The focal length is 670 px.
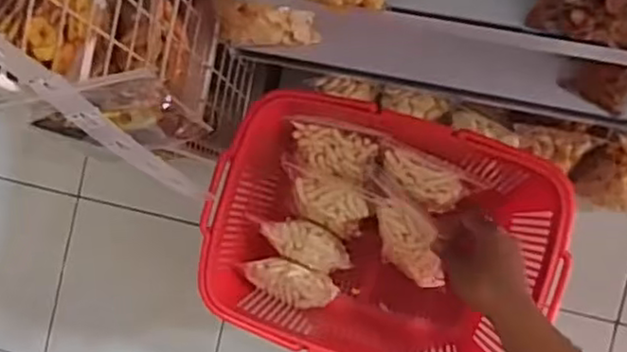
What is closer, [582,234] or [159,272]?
[582,234]

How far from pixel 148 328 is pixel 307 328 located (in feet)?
2.956

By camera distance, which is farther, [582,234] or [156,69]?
[582,234]

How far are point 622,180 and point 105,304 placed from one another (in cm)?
121.9

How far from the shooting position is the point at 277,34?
0.945 metres

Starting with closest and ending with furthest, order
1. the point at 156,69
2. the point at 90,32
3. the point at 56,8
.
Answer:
1. the point at 56,8
2. the point at 90,32
3. the point at 156,69

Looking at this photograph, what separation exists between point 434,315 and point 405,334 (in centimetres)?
5.0

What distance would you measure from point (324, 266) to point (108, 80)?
42.8cm

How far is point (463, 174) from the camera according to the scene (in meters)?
0.857

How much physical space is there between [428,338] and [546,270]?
0.254 metres

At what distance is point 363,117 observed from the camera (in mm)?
811

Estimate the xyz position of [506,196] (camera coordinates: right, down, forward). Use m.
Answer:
(0.265, 0.030, 0.943)

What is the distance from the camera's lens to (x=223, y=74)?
44.79 inches

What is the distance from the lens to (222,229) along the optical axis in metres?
0.823

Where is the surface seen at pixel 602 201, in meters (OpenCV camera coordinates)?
(0.533, 0.049, 1.270)

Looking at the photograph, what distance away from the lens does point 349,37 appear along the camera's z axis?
99.6 cm

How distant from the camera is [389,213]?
0.872 meters

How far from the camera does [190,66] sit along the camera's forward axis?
3.153 ft

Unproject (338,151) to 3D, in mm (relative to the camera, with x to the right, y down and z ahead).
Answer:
(32, -31, 900)

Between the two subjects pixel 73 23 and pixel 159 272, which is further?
pixel 159 272

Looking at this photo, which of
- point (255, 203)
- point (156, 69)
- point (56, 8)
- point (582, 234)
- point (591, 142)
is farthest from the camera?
point (582, 234)

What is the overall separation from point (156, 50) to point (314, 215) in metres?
0.302

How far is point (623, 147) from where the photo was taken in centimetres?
116.4
